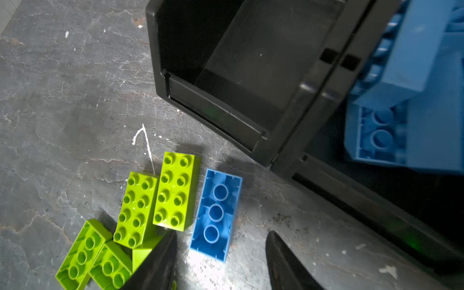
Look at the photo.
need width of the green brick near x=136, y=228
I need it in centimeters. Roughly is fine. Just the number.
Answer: 3
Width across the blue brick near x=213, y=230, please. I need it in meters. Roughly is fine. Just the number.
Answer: 0.03
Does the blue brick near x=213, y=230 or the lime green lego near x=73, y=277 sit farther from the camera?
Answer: lime green lego
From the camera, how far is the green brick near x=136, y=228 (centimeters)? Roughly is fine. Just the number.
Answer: 15
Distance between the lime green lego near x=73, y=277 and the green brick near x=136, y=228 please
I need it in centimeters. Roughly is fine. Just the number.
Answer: 10
